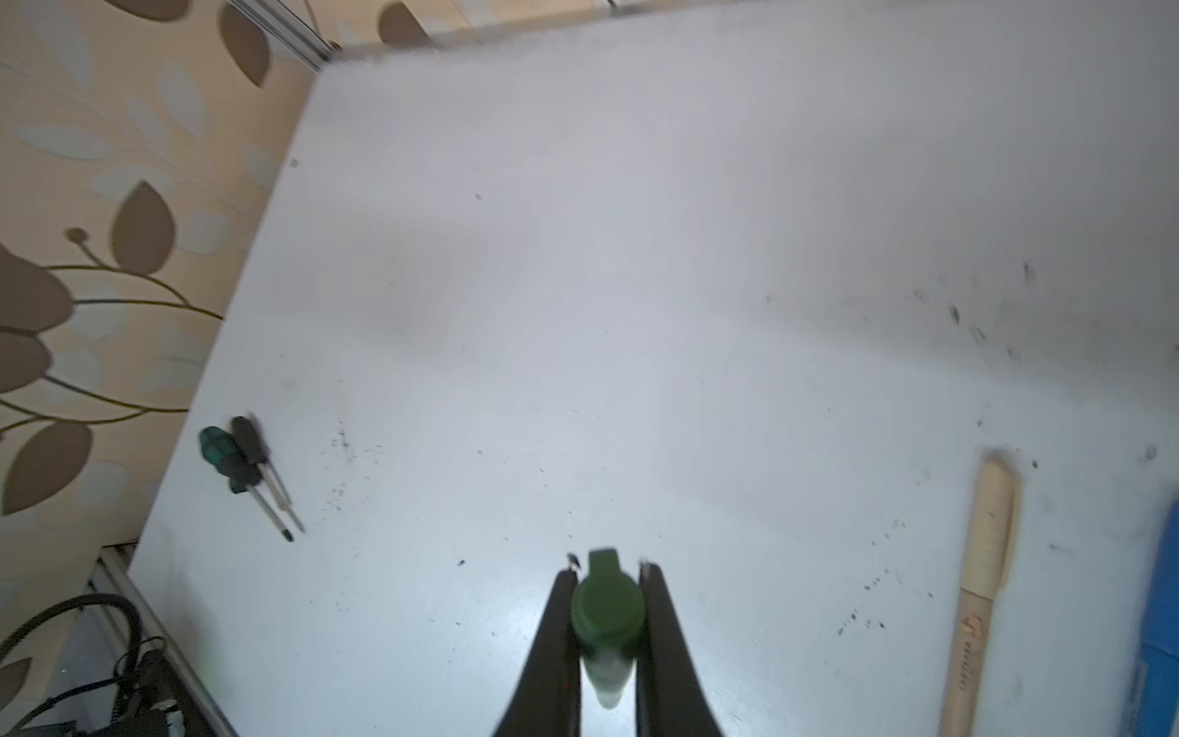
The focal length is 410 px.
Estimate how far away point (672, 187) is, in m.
0.32
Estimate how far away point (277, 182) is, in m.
0.65
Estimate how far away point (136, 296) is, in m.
0.54
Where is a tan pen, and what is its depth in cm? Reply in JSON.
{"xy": [996, 492], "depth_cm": 19.8}
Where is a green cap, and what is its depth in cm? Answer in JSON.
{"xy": [608, 610], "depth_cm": 6.8}
